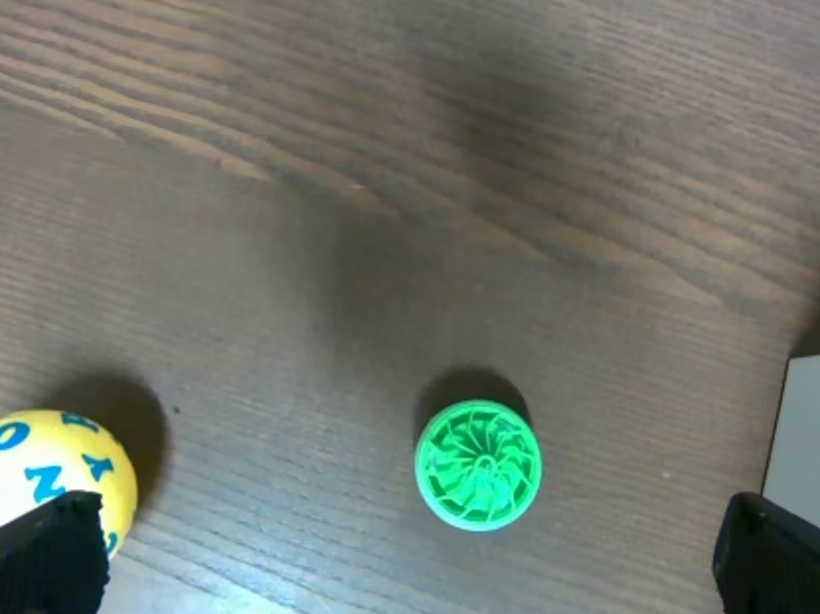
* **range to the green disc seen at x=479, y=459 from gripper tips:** 16.8 cm
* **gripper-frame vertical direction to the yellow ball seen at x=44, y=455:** down
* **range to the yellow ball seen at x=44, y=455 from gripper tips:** 17.5 cm
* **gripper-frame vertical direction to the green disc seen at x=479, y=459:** down
